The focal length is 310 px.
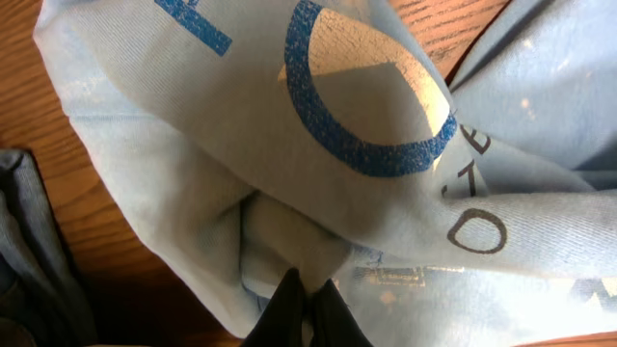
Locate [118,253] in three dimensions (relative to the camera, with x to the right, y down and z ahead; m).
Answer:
(-0.119, 0.050, 0.193)

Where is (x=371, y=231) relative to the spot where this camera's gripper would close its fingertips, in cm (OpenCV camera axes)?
(2.5, -1.1, 2.8)

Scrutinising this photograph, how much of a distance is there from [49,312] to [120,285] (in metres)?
0.036

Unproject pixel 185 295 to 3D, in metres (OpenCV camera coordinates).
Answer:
(-0.078, 0.076, 0.196)

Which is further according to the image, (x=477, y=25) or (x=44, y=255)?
(x=44, y=255)

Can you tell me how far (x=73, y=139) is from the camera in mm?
171

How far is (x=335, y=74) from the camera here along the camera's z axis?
0.373 ft

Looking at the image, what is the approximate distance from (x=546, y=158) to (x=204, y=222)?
0.142 meters

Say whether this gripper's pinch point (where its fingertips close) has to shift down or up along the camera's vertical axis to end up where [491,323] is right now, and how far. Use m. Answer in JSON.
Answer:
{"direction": "down", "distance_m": 0.037}

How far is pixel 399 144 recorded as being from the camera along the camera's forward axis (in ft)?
0.381

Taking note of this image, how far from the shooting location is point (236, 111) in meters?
0.120

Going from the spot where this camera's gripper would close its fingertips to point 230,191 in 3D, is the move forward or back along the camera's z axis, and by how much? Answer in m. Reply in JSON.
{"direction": "forward", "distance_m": 0.029}

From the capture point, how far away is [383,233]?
123 millimetres

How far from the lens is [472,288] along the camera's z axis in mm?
144

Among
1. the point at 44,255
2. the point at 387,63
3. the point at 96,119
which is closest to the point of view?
the point at 387,63

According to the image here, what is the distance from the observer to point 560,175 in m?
0.126

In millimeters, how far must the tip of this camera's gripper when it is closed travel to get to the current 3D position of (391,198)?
47

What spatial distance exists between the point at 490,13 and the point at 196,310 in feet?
0.727

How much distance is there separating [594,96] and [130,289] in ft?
0.859

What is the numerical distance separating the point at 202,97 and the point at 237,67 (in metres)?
0.018

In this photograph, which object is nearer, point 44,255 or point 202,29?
point 202,29

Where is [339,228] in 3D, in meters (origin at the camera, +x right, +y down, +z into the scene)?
(0.012, 0.021, 0.123)

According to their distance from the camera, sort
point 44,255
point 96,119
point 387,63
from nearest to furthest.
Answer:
point 387,63
point 96,119
point 44,255

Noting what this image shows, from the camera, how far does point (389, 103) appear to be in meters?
0.114

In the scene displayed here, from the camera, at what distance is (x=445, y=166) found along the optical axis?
121mm

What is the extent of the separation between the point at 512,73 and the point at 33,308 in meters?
0.268
